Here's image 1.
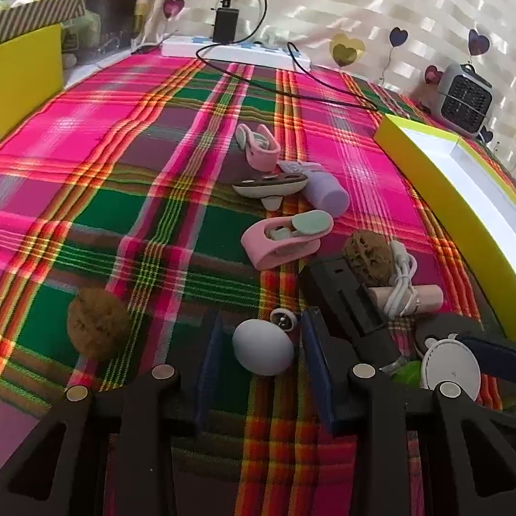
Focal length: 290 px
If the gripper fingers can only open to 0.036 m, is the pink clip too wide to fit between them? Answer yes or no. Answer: No.
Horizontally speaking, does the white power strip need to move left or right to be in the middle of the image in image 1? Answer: Right.
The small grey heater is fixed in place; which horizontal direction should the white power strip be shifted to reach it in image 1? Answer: Right.
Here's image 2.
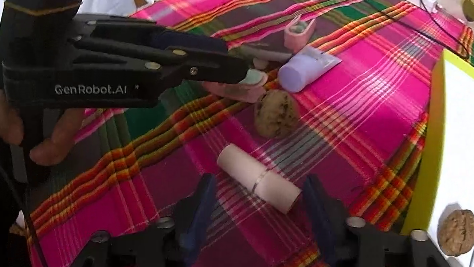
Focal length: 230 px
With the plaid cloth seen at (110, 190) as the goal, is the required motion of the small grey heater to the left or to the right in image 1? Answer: Left.
